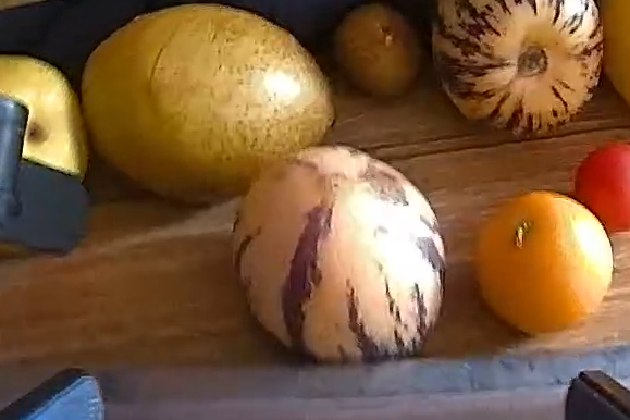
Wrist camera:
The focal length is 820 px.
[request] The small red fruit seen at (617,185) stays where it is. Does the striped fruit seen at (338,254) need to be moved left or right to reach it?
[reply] right
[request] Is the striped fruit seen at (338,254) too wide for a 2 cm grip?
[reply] yes
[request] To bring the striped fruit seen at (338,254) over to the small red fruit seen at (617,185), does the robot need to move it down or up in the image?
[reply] up
